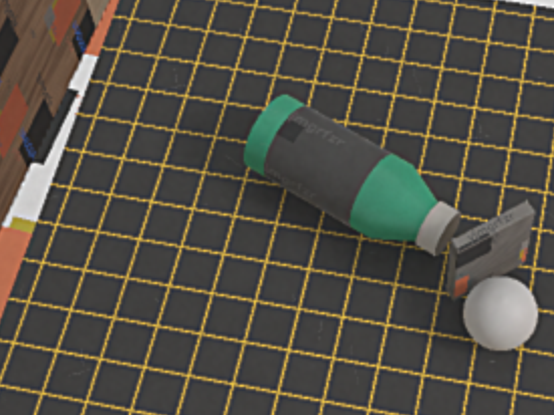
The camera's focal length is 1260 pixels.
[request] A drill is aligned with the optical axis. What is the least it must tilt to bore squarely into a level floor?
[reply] 29 deg
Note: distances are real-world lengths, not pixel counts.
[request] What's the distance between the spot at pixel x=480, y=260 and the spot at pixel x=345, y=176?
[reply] 0.094 metres
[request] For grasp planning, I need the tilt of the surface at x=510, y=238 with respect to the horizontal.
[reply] 90 deg
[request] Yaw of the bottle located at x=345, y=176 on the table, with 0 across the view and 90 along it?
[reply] 36 deg
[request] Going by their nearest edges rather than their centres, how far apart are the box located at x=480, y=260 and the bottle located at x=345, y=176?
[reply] 0.015 metres
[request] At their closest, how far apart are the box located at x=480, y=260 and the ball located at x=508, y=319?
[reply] 0.006 metres
